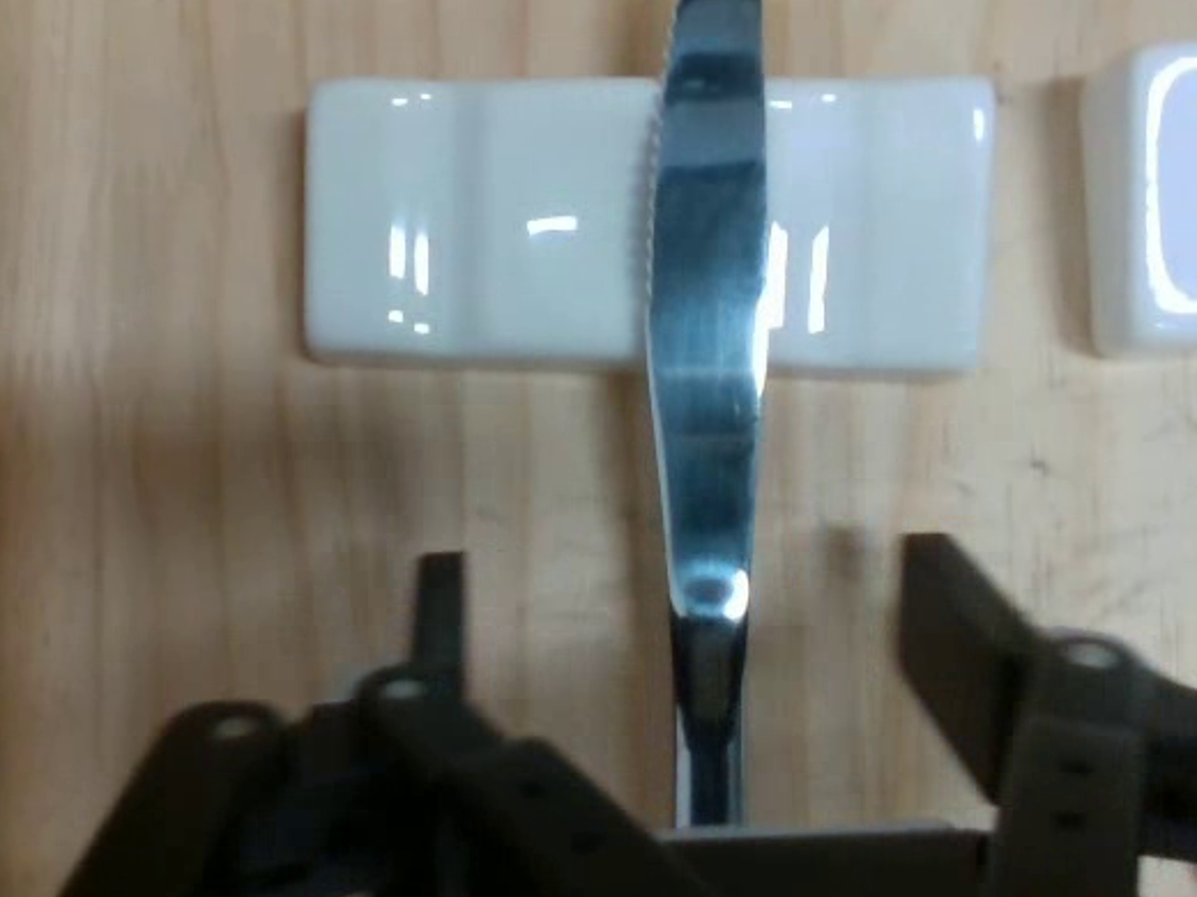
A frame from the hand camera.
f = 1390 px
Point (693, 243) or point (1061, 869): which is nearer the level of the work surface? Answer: Point (693, 243).
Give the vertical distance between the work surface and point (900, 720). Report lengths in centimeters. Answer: 0.0 cm.
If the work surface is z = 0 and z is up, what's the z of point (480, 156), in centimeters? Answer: 1.9 cm.
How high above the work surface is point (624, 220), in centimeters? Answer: 1.7 cm.
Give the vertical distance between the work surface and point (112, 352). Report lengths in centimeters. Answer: 0.0 cm.
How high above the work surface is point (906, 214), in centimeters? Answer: 1.8 cm.
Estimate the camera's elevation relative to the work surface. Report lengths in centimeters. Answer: 22.5 cm.
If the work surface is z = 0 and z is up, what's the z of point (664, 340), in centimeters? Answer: 1.5 cm.
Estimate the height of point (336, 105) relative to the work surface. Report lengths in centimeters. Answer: 2.0 cm.
